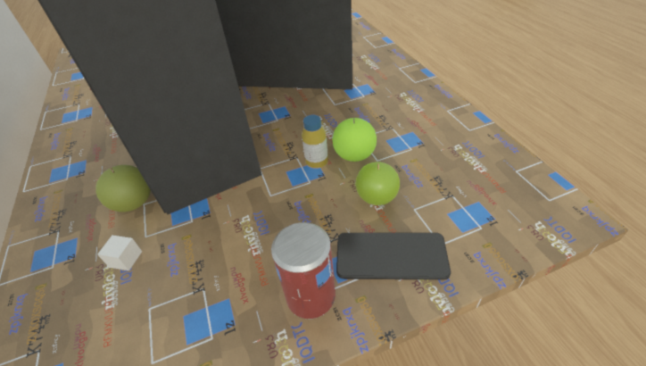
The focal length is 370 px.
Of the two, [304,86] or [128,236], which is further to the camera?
[304,86]

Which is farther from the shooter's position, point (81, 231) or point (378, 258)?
point (81, 231)

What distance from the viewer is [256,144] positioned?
733 millimetres

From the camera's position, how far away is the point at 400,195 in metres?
0.609

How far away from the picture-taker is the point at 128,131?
0.502 metres

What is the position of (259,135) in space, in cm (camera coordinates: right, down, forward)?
(-12.9, -9.8, 75.3)

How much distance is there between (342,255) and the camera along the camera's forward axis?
0.527 m

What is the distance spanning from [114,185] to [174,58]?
0.776ft

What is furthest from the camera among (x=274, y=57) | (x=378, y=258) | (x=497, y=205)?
(x=274, y=57)

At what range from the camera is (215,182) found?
627mm

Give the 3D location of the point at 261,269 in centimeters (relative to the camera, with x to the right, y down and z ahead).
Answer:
(-8.7, 12.3, 53.2)

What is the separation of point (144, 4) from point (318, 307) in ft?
1.340

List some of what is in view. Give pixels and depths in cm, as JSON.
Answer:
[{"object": "can", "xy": [305, 269], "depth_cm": 38.9}, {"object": "phone", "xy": [392, 256], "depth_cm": 51.9}, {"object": "block", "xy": [120, 253], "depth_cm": 53.0}, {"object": "bottle", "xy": [314, 142], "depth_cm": 62.8}]

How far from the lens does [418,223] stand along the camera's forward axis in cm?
56.6

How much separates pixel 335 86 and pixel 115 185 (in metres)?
0.493

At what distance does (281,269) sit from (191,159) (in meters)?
0.272

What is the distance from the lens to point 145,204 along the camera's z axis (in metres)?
0.640

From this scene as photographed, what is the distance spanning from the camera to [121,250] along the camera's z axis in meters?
0.533
